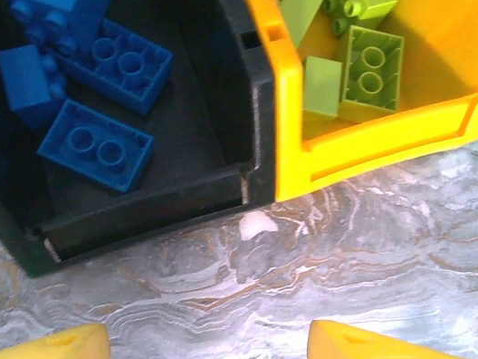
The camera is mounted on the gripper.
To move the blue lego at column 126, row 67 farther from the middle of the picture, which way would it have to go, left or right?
left
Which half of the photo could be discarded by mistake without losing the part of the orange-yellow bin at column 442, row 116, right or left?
left
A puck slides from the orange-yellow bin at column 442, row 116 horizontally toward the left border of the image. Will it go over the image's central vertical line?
yes
